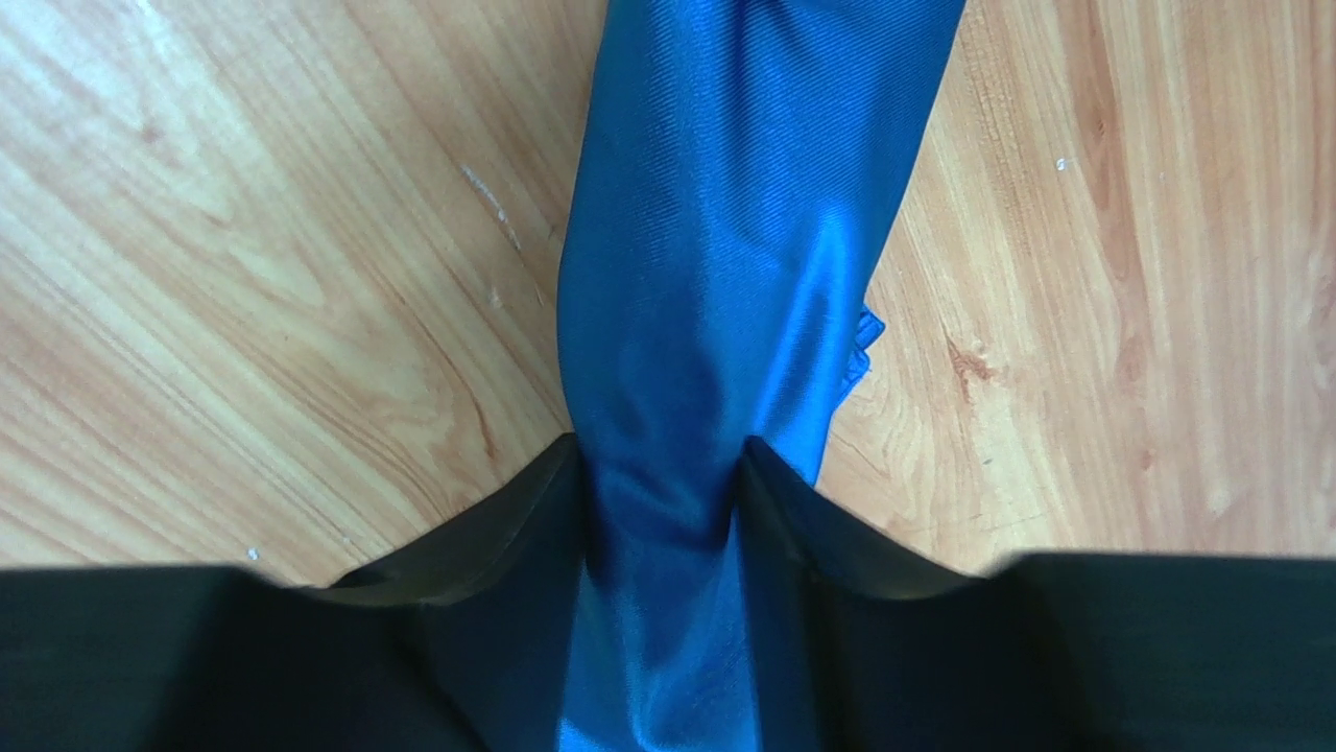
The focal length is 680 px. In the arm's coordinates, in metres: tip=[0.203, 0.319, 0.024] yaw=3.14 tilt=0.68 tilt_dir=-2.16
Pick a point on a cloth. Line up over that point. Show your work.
Cloth: at (763, 100)
Going straight down, the gripper lands at: (656, 451)
Error right in the picture ≈ 0.016 m
Error up in the picture ≈ 0.071 m
Picture right, in the arm's axes = (cos(yaw), sin(yaw)) = (cos(3.14), sin(3.14)) = (-1.000, 0.002)
Picture up, in the arm's axes = (-sin(yaw), cos(yaw)) = (-0.002, -1.000)
Move = error right × picture right + error up × picture up = 0.016 × (-1.000, 0.002) + 0.071 × (-0.002, -1.000) = (-0.016, -0.071) m
Goal = tip + move = (0.203, 0.319) + (-0.016, -0.071) = (0.187, 0.248) m
Length of the move = √((-0.016)² + (-0.071)²) = 0.073 m
Lined up before moving (within 0.02 m)? 0.073 ≥ 0.02, so no
